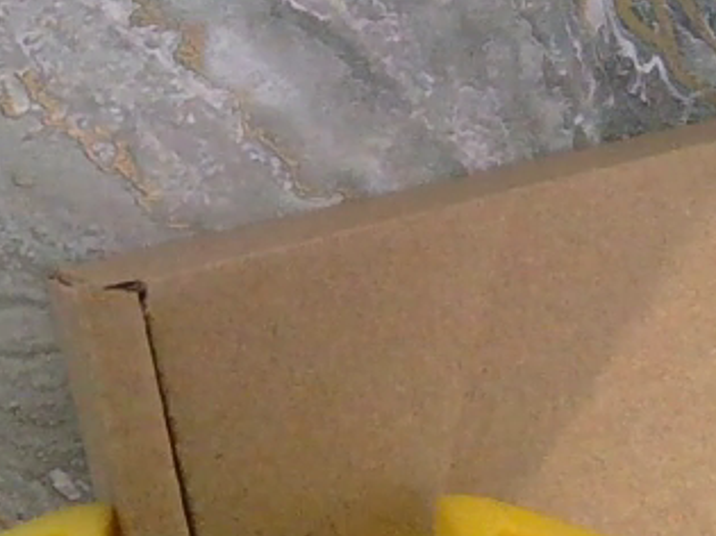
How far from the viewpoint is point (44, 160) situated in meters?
0.116

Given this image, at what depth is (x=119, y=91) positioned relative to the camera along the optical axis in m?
0.120

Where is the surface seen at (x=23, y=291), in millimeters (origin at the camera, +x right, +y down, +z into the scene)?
(-45, 3, 116)

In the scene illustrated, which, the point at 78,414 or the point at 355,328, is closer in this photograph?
the point at 355,328

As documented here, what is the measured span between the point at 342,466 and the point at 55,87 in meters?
0.065

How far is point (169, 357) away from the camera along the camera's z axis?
0.082 m

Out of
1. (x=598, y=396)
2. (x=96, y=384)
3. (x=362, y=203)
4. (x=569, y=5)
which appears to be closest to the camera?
(x=96, y=384)

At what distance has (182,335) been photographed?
0.083m

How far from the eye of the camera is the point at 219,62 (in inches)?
4.97

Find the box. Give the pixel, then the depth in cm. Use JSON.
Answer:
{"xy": [546, 330], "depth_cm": 10.1}

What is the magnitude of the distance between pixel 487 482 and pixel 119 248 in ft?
0.189

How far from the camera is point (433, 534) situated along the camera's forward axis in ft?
0.314

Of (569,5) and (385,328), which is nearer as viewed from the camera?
(385,328)

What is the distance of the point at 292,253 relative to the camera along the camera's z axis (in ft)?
0.289

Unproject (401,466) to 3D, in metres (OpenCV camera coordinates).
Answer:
(0.004, 0.020, 0.094)

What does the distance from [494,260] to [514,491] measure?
0.025 metres

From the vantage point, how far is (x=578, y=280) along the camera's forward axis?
0.336 feet
